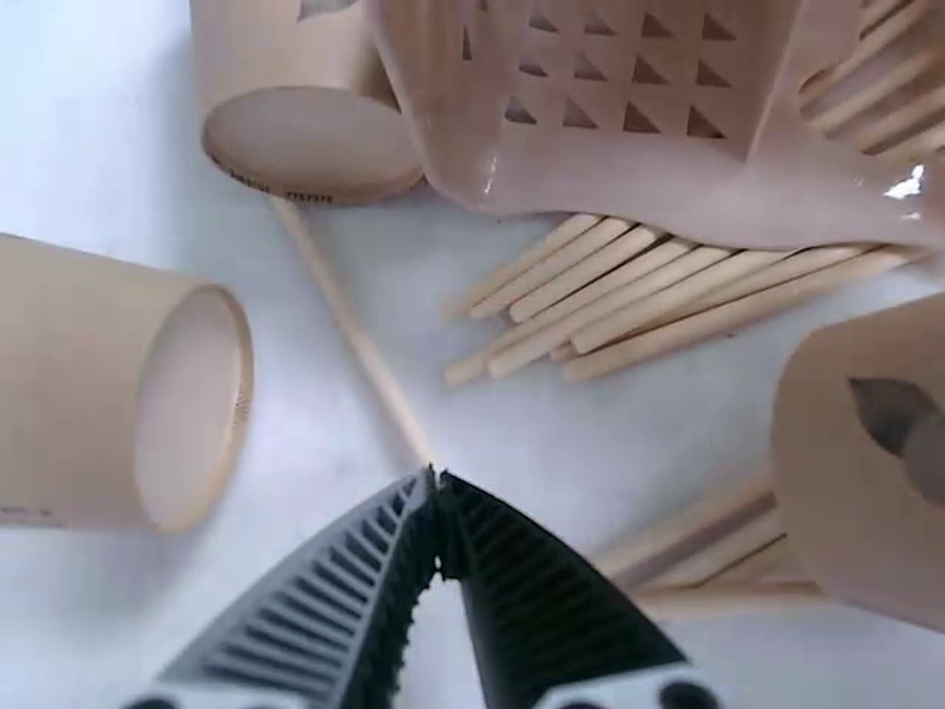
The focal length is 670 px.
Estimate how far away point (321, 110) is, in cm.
15.7
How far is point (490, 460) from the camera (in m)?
0.157
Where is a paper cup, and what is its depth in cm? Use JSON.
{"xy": [126, 361], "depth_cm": 11.5}
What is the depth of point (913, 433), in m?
0.093
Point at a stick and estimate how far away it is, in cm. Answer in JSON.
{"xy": [654, 343], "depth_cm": 15.7}
